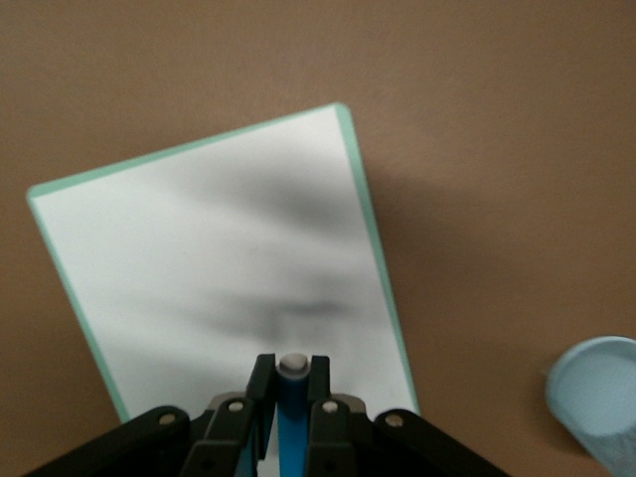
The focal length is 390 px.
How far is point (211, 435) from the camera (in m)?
0.104
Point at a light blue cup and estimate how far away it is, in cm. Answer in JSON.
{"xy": [601, 397], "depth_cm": 28.2}
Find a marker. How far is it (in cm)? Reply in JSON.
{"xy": [294, 426], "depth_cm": 15.9}
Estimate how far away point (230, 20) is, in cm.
23.6
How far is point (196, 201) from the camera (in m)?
0.258
